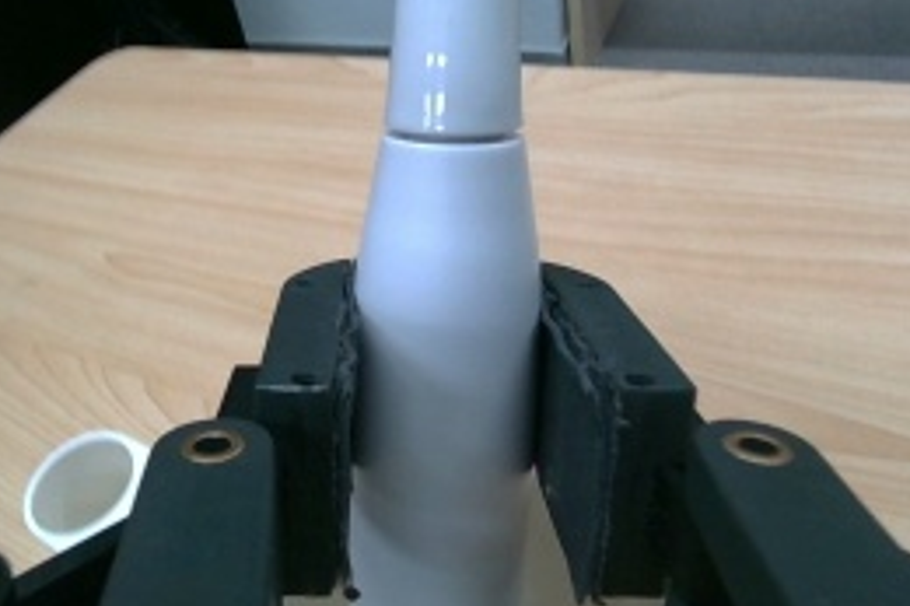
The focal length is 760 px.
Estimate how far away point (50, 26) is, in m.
1.384
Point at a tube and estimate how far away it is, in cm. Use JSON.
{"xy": [82, 488], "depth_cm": 25.9}
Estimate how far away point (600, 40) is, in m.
1.518
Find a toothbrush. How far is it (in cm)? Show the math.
Pixel: (449, 292)
Endpoints: (355, 274), (540, 279)
Size in pixels = √((540 - 355)² + (279 - 274)²) = 185 px
True size ≈ 2.2 cm
Depth = focal length · true size / size in pixels = 760 · 2.2 / 185 = 9.0 cm
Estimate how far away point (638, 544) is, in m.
0.076
